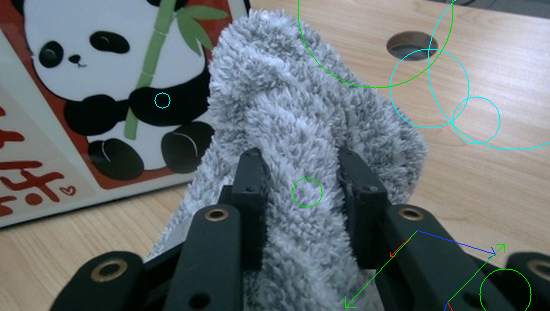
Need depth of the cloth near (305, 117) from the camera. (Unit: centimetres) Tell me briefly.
Roughly 9.2 centimetres.
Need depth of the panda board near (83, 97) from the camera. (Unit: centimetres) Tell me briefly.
Its depth is about 18.6 centimetres.
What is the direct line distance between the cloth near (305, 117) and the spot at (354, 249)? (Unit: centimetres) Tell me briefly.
It comes to 4.3 centimetres.
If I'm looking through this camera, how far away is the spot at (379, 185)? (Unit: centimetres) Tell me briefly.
Around 7.7 centimetres.
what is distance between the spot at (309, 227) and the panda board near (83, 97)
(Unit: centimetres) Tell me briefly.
They're about 18.2 centimetres apart.
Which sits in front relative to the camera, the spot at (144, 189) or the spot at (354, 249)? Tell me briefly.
The spot at (354, 249) is closer to the camera.
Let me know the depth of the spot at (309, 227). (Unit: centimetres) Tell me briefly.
Somewhere near 8.1 centimetres.
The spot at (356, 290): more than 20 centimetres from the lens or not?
no
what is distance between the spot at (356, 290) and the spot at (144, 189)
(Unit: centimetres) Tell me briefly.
21.3 centimetres
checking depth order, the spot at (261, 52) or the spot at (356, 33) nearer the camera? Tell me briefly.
The spot at (261, 52) is nearer the lens.
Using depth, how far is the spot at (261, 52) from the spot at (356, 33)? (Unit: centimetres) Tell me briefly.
About 26.5 centimetres.
